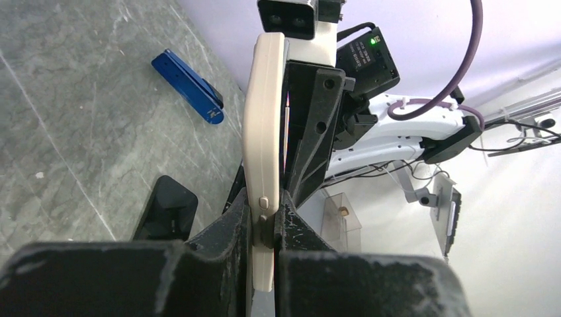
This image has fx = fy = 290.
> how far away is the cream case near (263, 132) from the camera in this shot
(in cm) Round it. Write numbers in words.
ten centimetres
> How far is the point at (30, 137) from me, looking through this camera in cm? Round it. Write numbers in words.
twenty-eight centimetres
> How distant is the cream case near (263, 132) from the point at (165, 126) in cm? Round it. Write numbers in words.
thirty-eight centimetres
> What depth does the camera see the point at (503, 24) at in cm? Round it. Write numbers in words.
sixty-four centimetres
